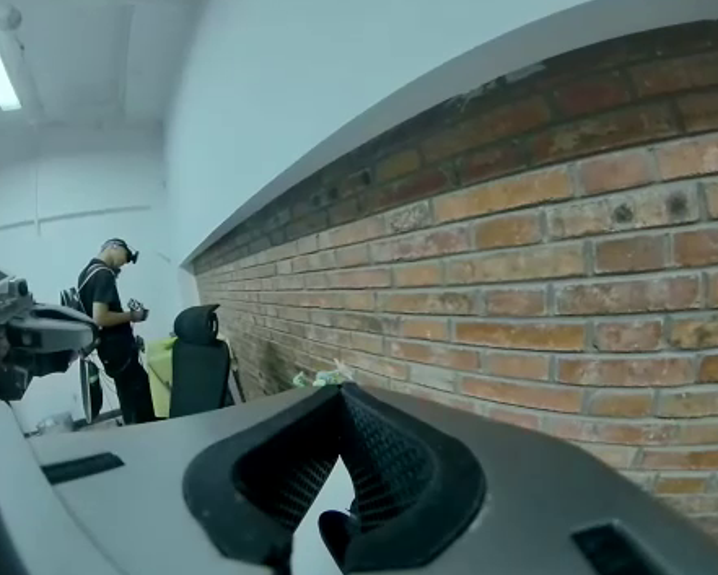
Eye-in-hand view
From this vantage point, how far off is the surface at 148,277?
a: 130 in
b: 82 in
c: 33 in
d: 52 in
b
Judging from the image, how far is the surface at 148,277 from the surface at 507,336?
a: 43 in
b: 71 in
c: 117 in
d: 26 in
c
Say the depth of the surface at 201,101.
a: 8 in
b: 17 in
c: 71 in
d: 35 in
d
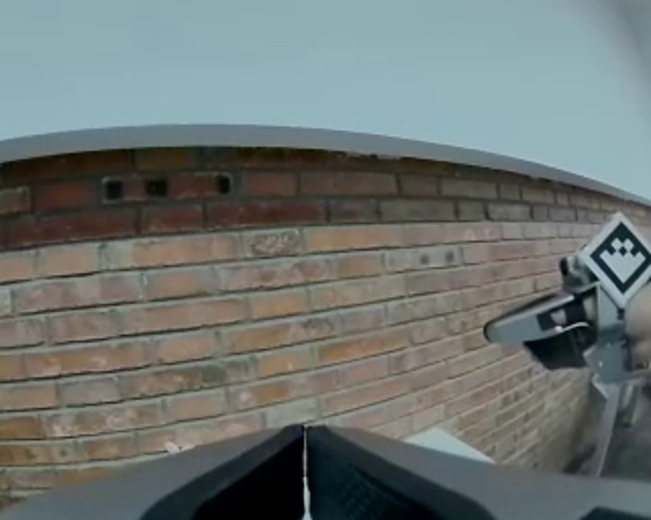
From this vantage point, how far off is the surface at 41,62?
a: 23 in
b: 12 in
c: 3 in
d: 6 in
b
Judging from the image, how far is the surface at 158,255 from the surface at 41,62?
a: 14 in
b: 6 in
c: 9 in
a
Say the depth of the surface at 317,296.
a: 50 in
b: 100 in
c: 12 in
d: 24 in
d
